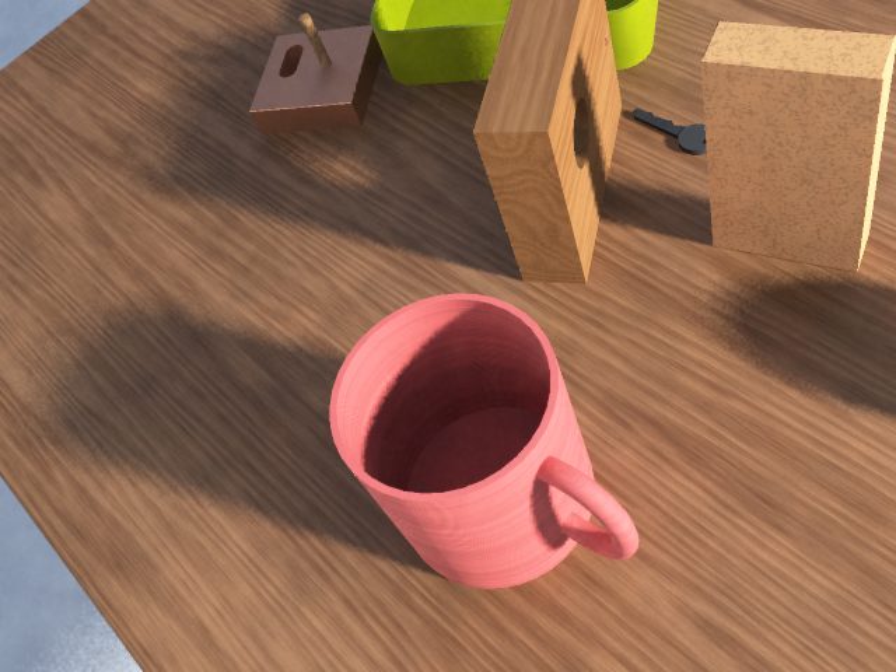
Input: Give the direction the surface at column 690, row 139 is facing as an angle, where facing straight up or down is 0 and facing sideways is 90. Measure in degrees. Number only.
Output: 0
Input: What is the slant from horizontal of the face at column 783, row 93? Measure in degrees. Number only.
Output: 90
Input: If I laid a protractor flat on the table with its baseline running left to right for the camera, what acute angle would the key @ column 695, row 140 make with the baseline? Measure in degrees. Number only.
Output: 36
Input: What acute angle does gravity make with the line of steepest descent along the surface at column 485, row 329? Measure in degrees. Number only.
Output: 0
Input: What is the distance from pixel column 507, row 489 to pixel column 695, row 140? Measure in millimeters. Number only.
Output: 265
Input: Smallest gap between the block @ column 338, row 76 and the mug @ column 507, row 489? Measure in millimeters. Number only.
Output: 228
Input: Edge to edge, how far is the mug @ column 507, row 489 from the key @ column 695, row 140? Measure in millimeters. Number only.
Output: 174
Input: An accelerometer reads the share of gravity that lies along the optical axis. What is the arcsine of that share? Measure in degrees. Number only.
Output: 53
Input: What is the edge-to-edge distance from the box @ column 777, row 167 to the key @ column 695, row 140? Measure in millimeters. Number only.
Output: 43
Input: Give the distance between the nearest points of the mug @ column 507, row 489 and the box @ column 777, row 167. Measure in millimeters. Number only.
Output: 123
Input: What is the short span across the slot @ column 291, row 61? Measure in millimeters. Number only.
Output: 13
